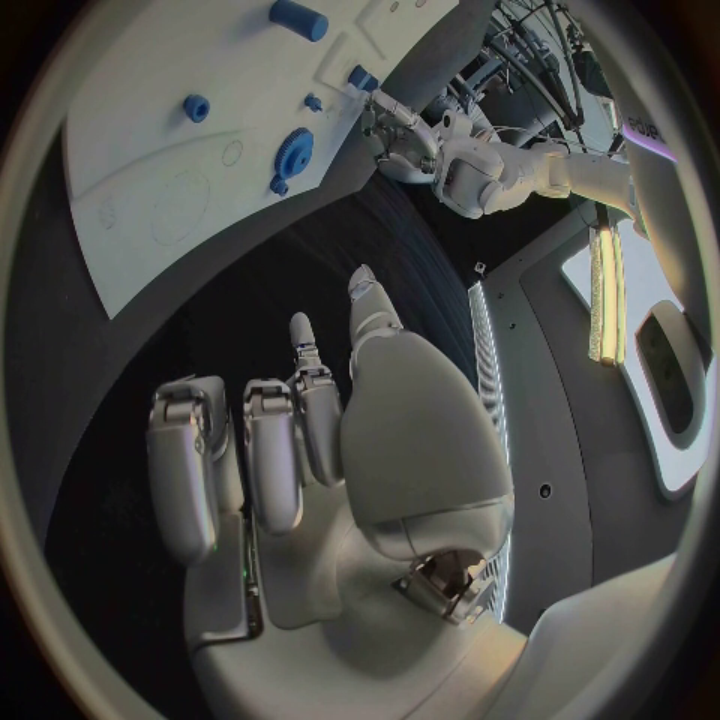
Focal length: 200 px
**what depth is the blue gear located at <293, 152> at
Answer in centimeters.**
19.1 centimeters

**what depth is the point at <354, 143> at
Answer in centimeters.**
33.7 centimeters

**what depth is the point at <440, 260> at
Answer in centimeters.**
205.8 centimeters

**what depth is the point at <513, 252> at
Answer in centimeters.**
196.4 centimeters

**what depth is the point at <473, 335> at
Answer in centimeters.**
202.5 centimeters

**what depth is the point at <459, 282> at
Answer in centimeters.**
219.8 centimeters

